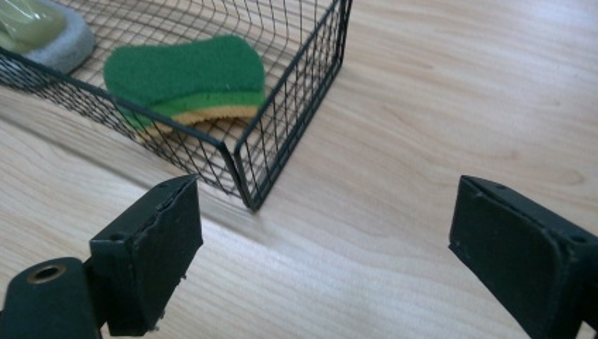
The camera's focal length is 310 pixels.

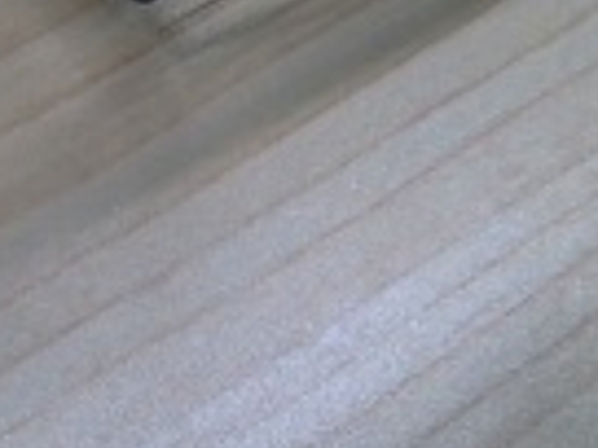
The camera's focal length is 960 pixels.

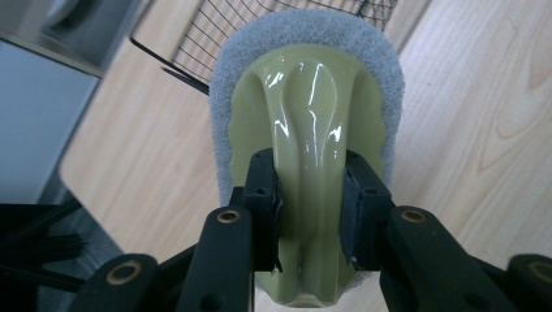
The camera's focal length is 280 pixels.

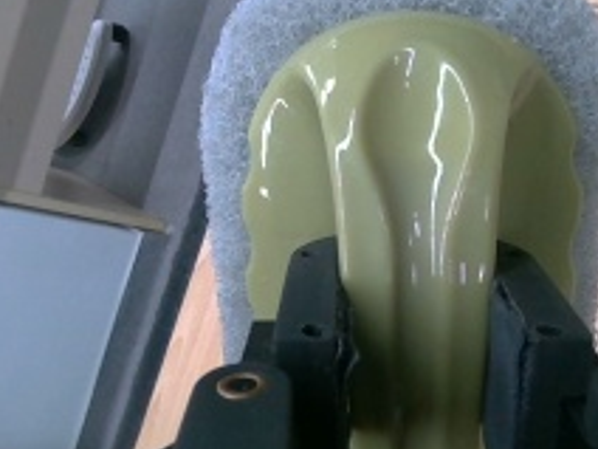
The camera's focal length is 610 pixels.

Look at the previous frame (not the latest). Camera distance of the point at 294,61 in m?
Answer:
0.084 m
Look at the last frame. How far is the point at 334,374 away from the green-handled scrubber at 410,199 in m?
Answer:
0.027 m
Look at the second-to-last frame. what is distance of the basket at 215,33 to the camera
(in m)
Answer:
0.343 m
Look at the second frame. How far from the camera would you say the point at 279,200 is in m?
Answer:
0.116 m
